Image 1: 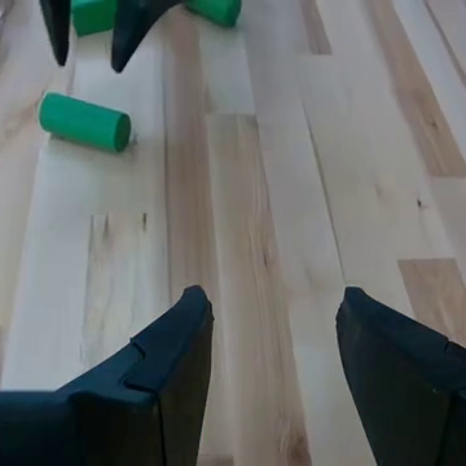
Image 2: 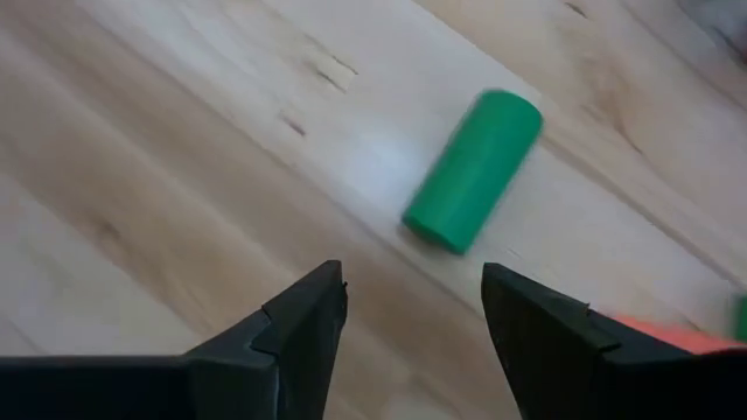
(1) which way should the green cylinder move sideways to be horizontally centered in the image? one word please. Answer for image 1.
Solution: Right
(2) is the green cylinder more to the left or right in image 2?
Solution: Right
